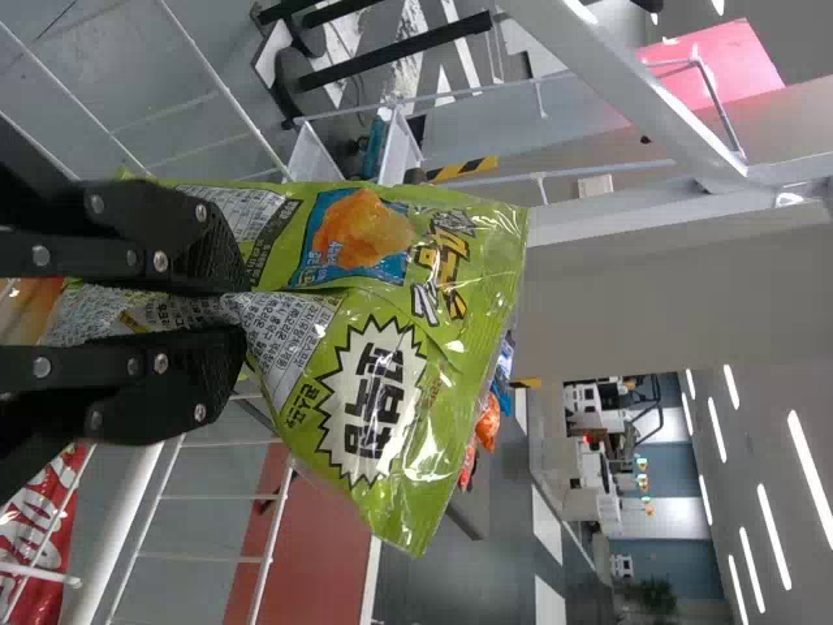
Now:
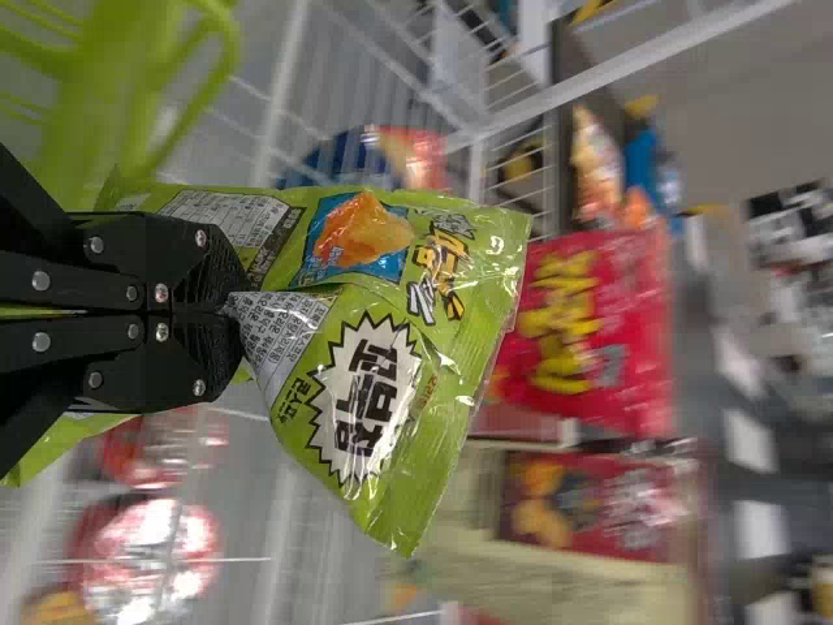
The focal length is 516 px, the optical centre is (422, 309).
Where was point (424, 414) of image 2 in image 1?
moved
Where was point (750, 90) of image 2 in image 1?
[583, 279]
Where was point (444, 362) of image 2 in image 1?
moved
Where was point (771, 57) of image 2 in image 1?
[602, 255]
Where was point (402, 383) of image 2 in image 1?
moved
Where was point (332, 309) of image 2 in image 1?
moved
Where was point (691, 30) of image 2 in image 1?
[586, 207]
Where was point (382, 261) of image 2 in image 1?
moved
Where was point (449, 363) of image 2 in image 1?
moved
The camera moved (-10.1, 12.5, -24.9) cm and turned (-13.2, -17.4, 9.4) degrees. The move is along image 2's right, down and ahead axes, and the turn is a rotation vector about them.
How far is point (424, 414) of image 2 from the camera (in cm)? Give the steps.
In image 1: it moved, so can't triangulate
Depth by eye ≈ 14.6 cm
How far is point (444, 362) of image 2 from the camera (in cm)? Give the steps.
In image 1: it moved, so can't triangulate
Depth by eye ≈ 15.2 cm
